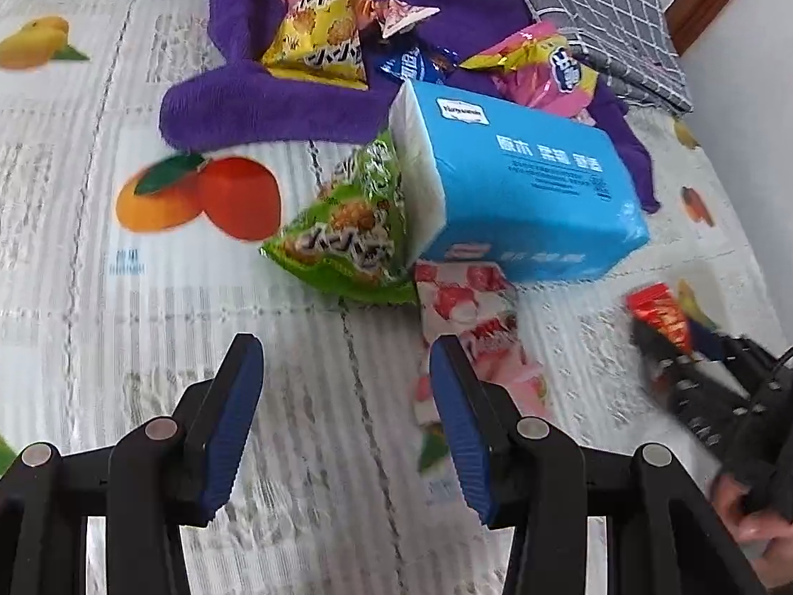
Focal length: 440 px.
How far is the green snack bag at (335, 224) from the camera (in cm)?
19.4
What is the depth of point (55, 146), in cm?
19.1
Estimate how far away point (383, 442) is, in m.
0.169
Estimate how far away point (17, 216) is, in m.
0.167
